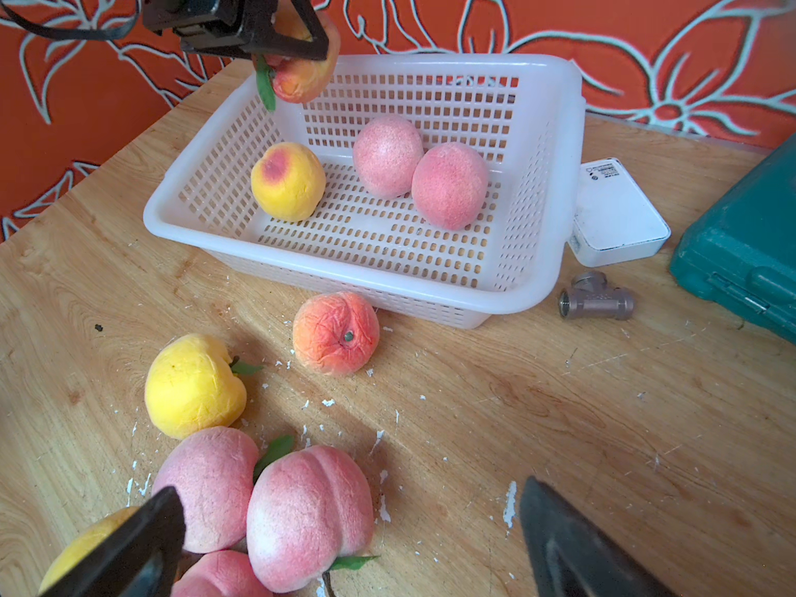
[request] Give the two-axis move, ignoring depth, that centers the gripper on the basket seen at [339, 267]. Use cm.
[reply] left 1.2 centimeters and up 0.0 centimeters
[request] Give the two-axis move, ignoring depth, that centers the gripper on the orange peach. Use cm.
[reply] left 4.5 centimeters and up 11.4 centimeters
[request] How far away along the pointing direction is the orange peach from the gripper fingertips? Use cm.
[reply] 28.3 centimeters
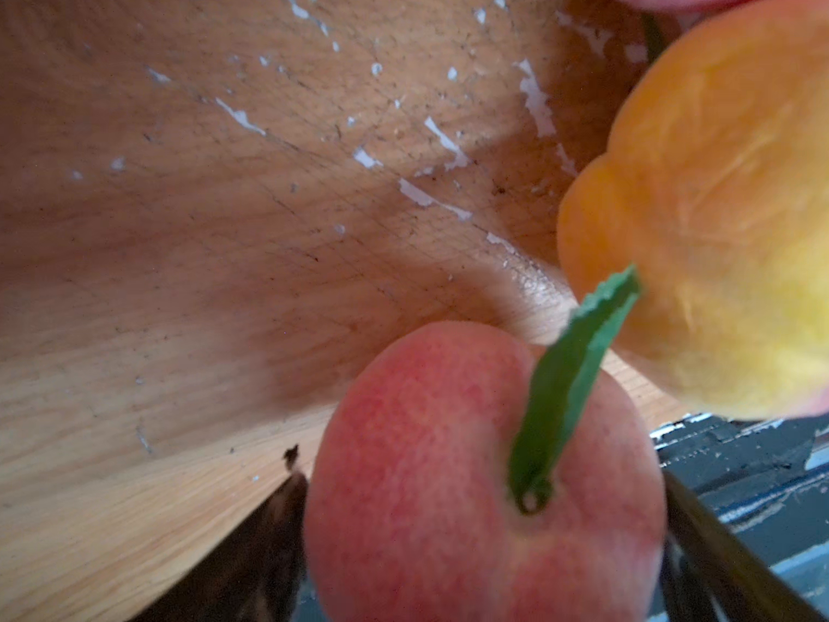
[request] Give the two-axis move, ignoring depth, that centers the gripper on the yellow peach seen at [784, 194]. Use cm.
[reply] right 4.5 centimeters and up 7.5 centimeters
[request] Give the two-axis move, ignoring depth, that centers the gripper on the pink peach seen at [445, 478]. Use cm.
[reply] left 0.3 centimeters and up 3.1 centimeters
